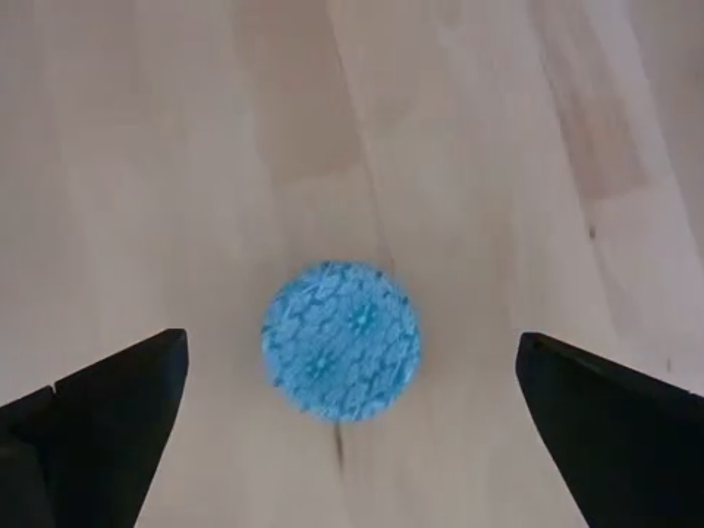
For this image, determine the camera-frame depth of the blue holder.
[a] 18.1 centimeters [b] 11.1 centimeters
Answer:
a
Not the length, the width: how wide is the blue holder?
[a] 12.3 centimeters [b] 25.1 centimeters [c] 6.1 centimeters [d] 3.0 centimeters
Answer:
c
